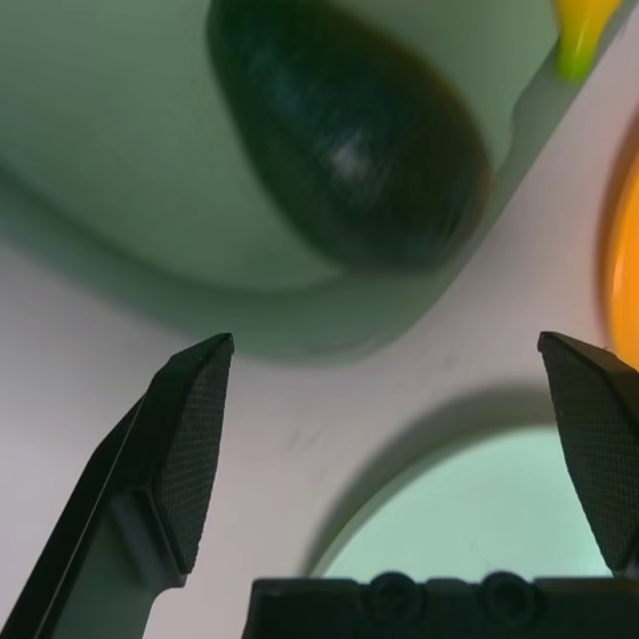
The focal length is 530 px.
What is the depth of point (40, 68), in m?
0.15
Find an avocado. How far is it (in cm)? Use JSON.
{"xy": [352, 135], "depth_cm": 15.6}
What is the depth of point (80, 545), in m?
0.07
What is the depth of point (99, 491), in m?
0.08
